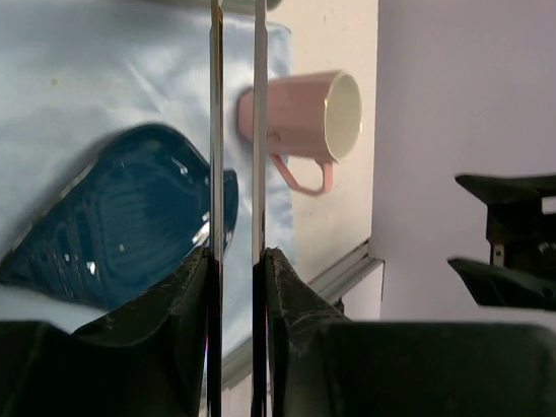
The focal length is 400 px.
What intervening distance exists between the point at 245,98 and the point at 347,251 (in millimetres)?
386

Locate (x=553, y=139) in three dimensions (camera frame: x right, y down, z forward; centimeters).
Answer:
(43.0, -10.8, 64.5)

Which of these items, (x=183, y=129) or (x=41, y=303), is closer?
(x=41, y=303)

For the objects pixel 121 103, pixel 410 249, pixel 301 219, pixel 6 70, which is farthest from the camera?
pixel 410 249

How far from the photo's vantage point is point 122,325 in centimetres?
7.5

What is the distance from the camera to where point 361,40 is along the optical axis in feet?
2.10

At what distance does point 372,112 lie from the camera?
0.74m

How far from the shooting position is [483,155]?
27.62 inches

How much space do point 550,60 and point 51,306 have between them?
73.1 centimetres

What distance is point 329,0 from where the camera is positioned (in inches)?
21.37

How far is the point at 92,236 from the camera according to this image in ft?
0.90

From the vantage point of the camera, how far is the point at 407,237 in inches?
31.96

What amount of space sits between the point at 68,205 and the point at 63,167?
0.118 feet

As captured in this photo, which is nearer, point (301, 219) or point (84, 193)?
point (84, 193)

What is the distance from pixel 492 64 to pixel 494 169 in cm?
17.2

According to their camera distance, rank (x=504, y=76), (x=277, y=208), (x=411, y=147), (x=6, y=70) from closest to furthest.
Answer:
(x=6, y=70)
(x=277, y=208)
(x=504, y=76)
(x=411, y=147)

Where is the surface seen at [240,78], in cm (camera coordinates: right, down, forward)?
(-3.8, -13.3, 40.8)

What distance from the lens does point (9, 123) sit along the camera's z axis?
9.42 inches

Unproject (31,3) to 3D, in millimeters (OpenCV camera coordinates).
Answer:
(-153, -128, 237)

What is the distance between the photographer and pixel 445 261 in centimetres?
78.6

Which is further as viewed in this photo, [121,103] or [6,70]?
[121,103]

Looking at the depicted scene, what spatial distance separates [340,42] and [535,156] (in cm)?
37.0

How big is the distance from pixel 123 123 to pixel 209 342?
0.23 m
